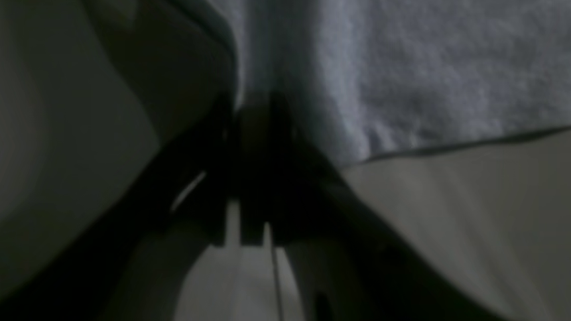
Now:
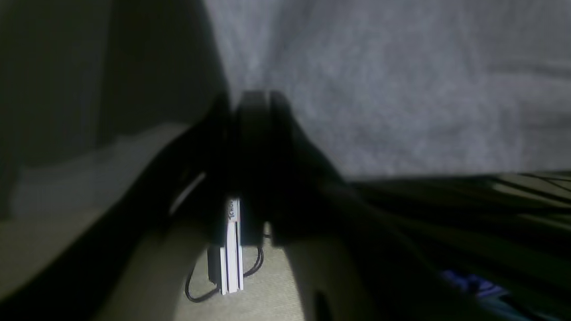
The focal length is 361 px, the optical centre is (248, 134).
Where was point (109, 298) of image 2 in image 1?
on the gripper
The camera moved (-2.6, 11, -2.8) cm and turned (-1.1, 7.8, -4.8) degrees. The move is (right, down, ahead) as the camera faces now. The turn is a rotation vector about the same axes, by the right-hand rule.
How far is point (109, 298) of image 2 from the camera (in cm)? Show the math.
In image 1: it moves with the camera, so can't triangulate
Depth by eye ≈ 5.3 cm
